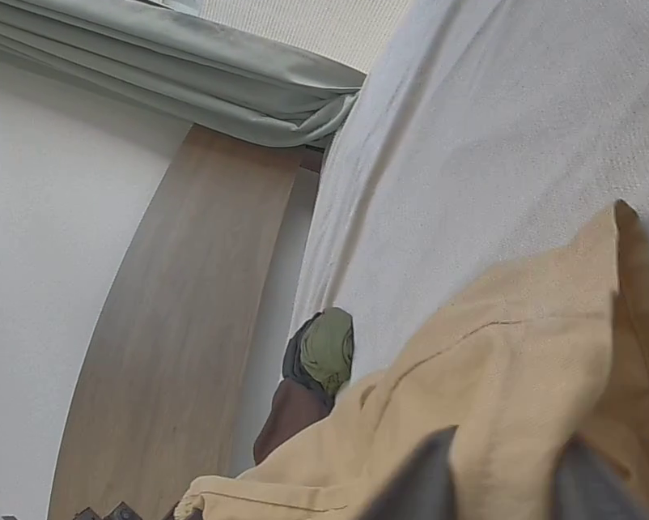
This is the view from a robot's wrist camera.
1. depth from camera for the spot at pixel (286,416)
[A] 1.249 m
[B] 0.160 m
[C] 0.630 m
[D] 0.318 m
[C]
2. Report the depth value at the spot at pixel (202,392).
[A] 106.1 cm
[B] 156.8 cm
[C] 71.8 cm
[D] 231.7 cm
[A]
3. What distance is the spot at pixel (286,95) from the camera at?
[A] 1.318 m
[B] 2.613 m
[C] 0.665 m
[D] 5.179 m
[A]
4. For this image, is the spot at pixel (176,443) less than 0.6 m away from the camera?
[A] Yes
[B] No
[B]
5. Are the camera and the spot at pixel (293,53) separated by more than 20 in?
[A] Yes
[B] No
[A]
